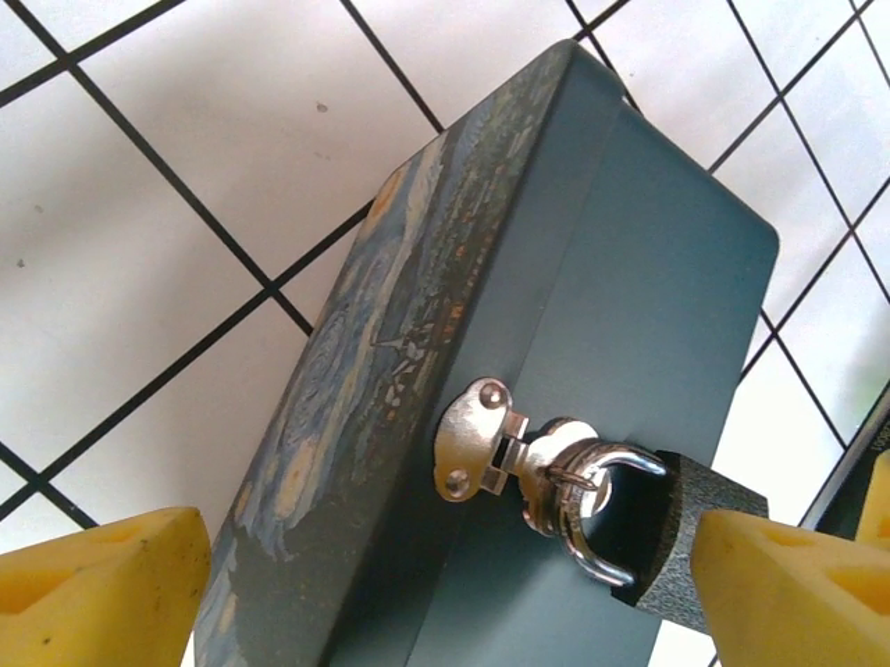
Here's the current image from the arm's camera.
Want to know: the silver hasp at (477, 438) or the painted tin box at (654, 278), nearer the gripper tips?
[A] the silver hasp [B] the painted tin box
[A] the silver hasp

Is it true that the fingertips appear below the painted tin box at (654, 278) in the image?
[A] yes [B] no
[A] yes

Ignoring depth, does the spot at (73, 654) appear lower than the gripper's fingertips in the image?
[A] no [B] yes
[B] yes

